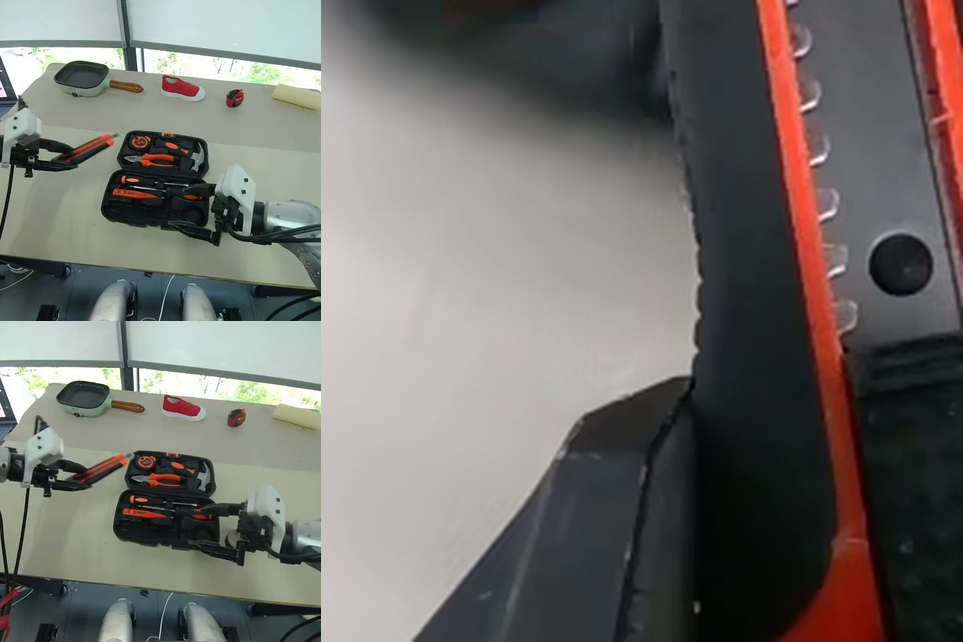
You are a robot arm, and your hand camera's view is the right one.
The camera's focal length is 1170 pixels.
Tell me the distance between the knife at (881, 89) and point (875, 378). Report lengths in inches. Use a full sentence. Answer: From the knife at (881, 89) to point (875, 378) it is 1.0 in.
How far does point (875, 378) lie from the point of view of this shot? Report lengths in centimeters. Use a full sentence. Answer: The distance from the camera to point (875, 378) is 8.9 cm.
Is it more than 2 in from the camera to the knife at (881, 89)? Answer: Yep.
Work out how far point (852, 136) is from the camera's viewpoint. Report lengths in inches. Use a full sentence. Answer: Along the camera's viewing axis, point (852, 136) is 3.7 in out.
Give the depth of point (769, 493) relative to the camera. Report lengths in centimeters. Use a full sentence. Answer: From the viewpoint of this photo, point (769, 493) is 9.0 cm away.
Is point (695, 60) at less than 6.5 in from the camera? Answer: Yep.
